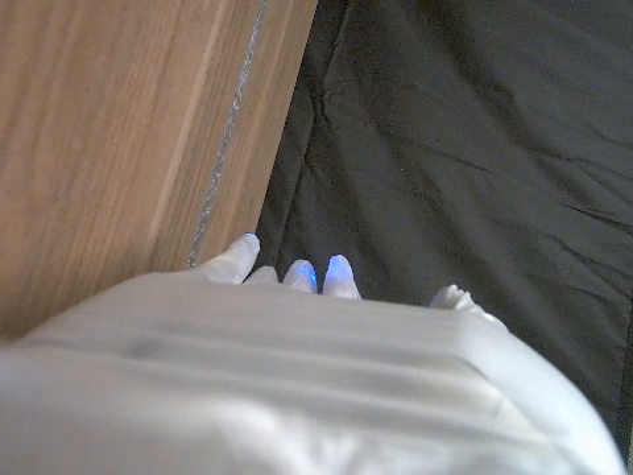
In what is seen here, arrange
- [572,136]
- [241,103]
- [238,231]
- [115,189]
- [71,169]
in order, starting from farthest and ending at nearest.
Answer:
[572,136] > [238,231] > [241,103] > [115,189] > [71,169]

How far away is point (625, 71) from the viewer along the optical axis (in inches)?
25.95

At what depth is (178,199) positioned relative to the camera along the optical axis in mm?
230

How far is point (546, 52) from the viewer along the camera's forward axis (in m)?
0.650

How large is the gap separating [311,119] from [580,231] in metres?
0.595

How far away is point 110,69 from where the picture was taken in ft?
0.454

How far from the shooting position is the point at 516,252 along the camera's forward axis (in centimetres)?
58.3

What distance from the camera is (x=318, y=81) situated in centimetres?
59.5

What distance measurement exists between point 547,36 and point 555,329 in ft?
1.928

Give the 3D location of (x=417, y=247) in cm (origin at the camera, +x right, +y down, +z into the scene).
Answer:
(19.7, 1.9, 56.7)

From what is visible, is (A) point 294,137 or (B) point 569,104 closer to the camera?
(A) point 294,137

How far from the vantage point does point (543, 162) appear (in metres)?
0.615

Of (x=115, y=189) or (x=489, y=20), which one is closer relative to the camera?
(x=115, y=189)

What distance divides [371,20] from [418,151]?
27.4cm

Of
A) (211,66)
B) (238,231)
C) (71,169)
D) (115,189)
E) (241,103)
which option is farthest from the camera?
(238,231)

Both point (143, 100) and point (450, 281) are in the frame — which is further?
point (450, 281)

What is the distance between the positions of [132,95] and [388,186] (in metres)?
0.486

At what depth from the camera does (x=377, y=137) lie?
591 millimetres

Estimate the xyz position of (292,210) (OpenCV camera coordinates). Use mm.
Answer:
(-46, -46, 557)

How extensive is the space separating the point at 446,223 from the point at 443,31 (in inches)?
15.19

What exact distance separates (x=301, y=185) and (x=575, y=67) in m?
0.659

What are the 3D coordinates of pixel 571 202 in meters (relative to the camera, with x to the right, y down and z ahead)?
(0.536, -0.067, 0.608)

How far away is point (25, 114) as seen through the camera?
10.7 cm
